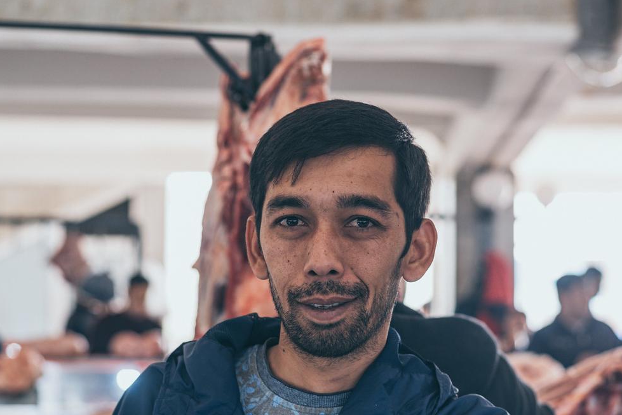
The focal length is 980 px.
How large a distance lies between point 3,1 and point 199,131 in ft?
14.8

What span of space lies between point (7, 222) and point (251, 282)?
968 centimetres

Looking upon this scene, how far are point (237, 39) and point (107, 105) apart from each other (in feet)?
20.5

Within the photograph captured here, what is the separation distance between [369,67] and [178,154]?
4131 millimetres

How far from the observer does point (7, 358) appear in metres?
4.67

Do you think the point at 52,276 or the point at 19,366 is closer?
the point at 19,366

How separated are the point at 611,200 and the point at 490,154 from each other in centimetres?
479

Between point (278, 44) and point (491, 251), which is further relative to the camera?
point (491, 251)

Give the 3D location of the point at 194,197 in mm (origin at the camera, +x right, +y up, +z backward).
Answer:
(-1541, 133, -12978)

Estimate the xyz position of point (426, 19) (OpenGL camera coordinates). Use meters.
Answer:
(0.60, 0.98, -5.10)

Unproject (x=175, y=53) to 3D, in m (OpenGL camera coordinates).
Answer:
(-0.88, 1.00, -6.42)

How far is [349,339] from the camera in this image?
1.21m

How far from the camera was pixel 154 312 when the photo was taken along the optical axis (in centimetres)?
1296

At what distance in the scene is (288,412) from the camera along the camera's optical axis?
4.11 ft

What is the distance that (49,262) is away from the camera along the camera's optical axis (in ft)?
26.8

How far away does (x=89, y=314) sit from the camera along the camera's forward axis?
24.0 ft

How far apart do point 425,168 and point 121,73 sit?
589 cm

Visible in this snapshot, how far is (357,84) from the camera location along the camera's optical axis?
23.6ft

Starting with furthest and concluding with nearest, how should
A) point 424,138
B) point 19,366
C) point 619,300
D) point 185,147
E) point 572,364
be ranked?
point 619,300
point 185,147
point 424,138
point 572,364
point 19,366

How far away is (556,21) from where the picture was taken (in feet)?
16.6

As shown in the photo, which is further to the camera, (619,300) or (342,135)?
(619,300)

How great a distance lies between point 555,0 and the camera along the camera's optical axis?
509cm

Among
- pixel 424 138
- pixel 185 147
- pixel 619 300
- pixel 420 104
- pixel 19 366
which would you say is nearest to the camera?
pixel 19 366
